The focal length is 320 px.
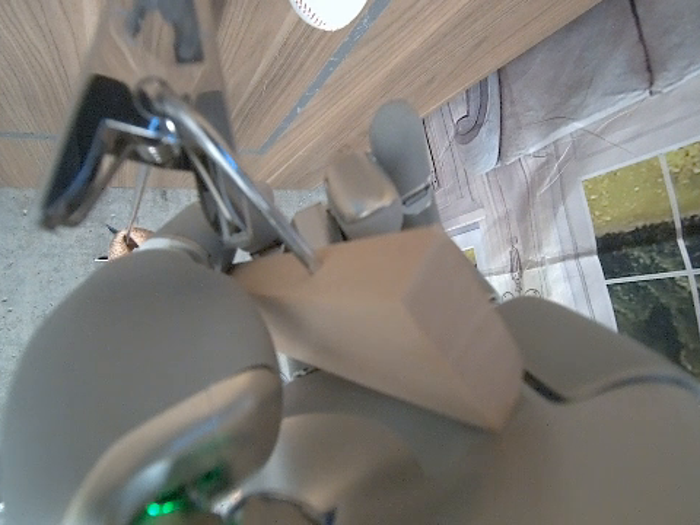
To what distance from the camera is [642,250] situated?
1.358 ft

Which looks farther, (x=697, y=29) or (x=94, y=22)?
(x=697, y=29)

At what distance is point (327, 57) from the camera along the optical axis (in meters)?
0.41

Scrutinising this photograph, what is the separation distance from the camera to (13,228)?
0.56 metres

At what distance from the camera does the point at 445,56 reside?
1.514 ft

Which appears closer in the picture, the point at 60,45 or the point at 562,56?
the point at 60,45

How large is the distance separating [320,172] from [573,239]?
0.55 meters

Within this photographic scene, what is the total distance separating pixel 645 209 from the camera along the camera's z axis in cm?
41.4

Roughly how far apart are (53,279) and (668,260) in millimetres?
957

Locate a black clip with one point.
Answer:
[99, 131]

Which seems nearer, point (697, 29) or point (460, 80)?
point (697, 29)

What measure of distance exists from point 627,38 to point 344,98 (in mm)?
346

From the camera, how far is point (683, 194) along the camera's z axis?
38.9 centimetres

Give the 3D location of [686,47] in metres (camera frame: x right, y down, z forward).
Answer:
(0.350, -0.207, 0.378)

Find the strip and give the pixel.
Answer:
(398, 314)

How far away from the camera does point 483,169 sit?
58.2 cm

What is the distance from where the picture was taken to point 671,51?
0.39 metres

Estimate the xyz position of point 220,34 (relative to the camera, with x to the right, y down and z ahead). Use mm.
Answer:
(-137, -220, 336)

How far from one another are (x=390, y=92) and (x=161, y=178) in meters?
0.52
